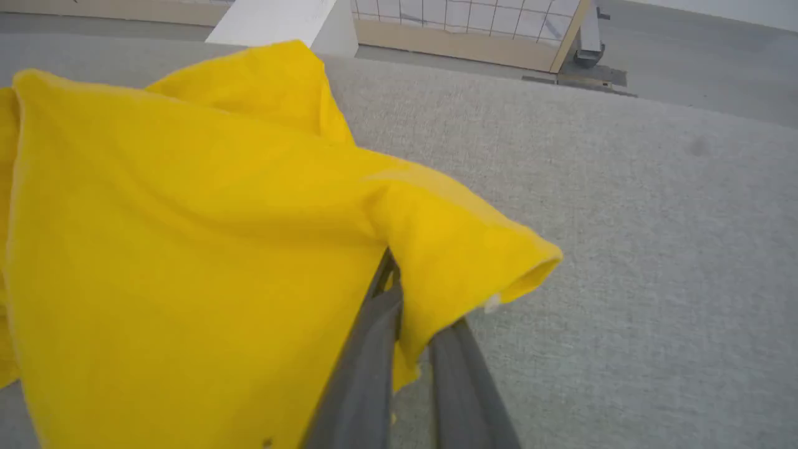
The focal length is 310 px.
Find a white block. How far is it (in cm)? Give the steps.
Position in the image: (280, 22)
Endpoints: (222, 18), (355, 29)
Apparent size = sqrt((355 - 222)**2 + (29 - 18)**2) = 133 px
Actual size ~ 26.9 cm
Depth = focal length * actual size / apparent size = 310 * 26.9 / 133 = 62.7 cm
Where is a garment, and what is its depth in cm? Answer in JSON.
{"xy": [187, 249], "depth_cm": 16.2}
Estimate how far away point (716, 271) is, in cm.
15.3
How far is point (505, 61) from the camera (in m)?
0.655
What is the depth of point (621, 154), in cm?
18.8
